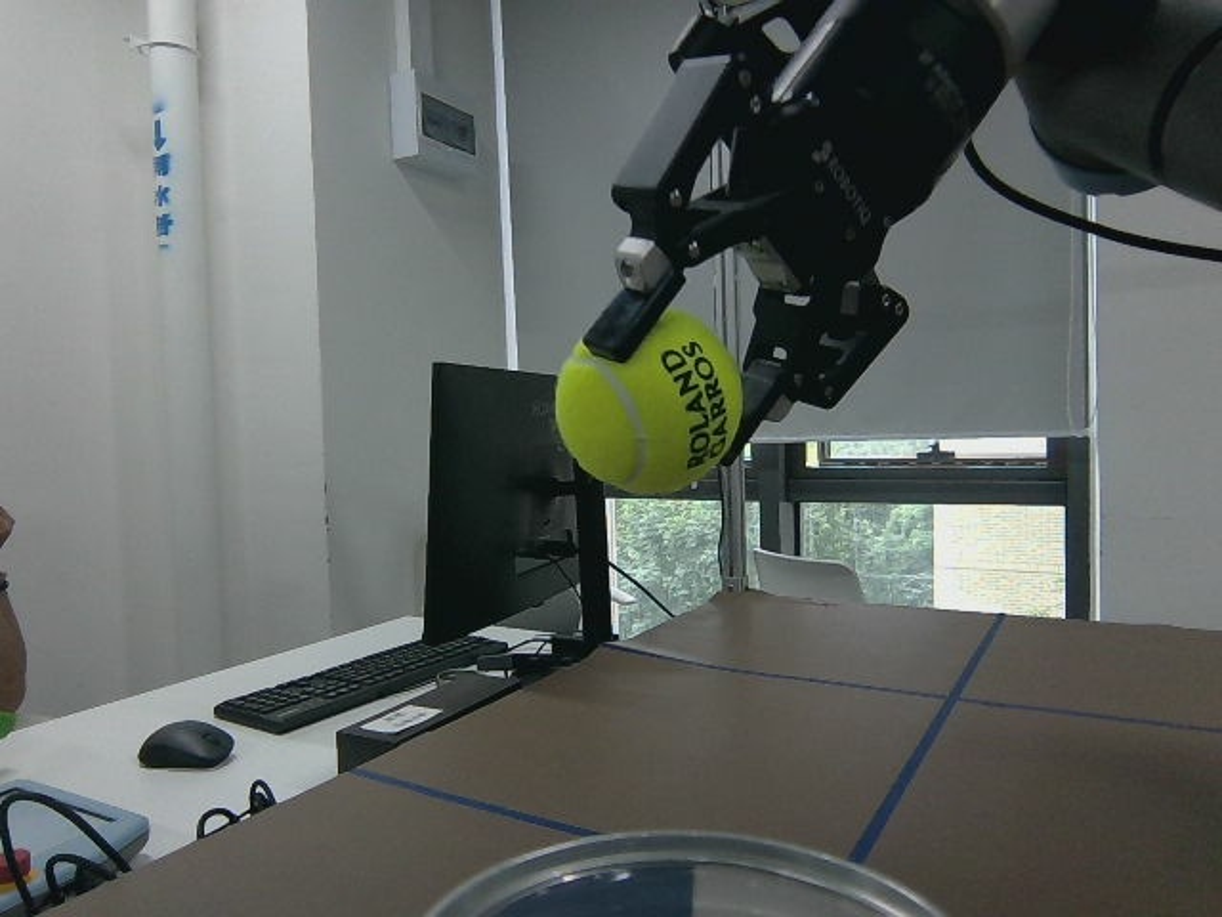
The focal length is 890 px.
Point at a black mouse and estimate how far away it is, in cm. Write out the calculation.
Position in the image: (184, 744)
Opposite edges: (142, 745), (233, 745)
Apparent size = 233 - 142 = 91 px
Real size ≈ 10.2 cm
Depth = focal length · real size / apparent size = 890 · 10.2 / 91 = 99.8 cm
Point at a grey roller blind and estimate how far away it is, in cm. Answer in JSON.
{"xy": [993, 325], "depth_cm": 233.3}
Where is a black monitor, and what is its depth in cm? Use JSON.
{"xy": [506, 495], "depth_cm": 112.2}
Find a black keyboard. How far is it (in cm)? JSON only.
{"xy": [352, 682], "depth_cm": 125.6}
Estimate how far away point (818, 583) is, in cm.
205.7
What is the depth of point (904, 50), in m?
0.317
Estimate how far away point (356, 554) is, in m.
2.360
